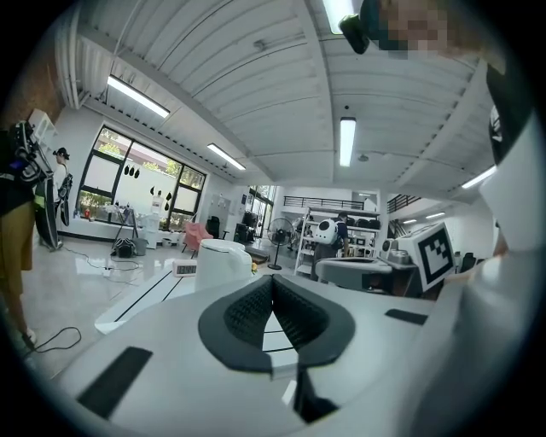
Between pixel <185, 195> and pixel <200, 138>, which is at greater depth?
pixel <185, 195>
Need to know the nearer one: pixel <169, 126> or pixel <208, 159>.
pixel <169, 126>
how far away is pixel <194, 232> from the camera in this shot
3.1 meters
